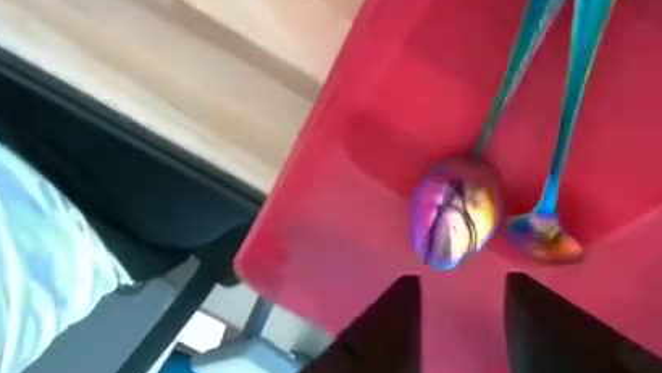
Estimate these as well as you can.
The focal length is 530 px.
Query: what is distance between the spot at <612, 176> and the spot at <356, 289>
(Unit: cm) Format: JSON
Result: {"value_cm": 10.1}
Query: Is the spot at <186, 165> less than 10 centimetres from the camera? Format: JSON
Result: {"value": false}
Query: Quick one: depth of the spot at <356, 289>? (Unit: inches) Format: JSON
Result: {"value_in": 7.8}
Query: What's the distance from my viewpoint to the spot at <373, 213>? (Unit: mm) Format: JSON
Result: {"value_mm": 230}
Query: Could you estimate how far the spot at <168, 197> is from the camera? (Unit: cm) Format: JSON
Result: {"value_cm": 33.1}
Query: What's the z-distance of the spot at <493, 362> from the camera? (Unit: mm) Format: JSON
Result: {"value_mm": 204}
